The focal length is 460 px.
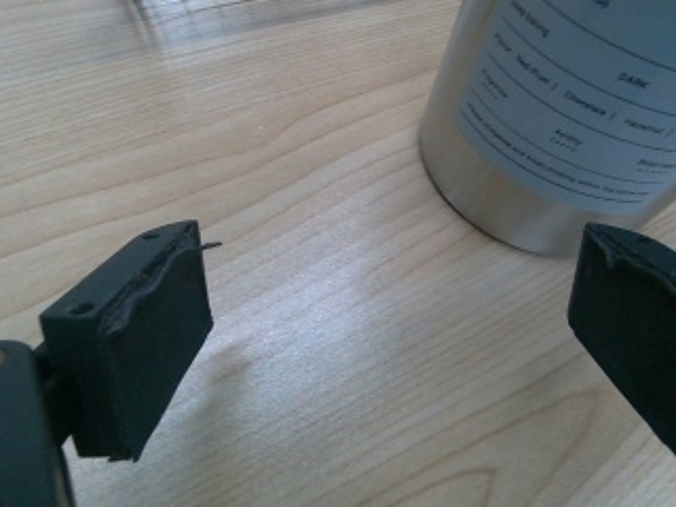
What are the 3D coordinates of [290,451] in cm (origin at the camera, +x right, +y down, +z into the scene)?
(-1.2, 5.0, 11.5)

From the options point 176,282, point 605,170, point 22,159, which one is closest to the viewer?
point 176,282

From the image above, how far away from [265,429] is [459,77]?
0.359 feet

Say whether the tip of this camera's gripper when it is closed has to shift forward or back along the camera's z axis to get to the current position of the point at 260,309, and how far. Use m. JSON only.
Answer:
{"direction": "forward", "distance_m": 0.022}

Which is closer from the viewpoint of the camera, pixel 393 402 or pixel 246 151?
pixel 393 402

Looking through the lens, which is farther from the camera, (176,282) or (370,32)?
(370,32)

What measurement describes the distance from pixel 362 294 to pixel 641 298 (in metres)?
0.08

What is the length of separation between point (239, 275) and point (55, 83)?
0.10m

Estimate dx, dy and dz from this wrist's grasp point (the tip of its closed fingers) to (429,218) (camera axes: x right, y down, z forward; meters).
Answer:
(0.015, -0.014, 0.042)

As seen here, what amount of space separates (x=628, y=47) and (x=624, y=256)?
0.04 metres

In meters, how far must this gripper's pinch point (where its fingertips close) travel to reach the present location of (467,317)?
0.04

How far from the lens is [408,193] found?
0.517 feet

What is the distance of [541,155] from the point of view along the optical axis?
11.6cm

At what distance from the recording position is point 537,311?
140 mm

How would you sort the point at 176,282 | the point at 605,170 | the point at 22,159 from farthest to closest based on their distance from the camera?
the point at 22,159
the point at 605,170
the point at 176,282

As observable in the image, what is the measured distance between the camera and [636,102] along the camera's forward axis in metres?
0.09

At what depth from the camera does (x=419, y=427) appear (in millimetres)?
120

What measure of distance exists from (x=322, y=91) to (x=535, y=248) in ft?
0.32

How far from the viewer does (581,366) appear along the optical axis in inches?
5.19

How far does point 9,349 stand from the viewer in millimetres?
67

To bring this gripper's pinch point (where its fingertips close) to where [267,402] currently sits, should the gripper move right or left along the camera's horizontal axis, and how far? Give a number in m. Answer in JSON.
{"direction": "left", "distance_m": 0.034}

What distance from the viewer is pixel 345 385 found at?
0.12 meters

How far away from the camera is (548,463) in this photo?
4.65 inches

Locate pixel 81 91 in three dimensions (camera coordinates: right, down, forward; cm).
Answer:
(-9.1, -5.8, 16.7)

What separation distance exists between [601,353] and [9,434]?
0.323ft

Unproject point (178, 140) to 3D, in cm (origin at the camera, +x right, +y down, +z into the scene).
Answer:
(-5.5, -3.9, 16.0)
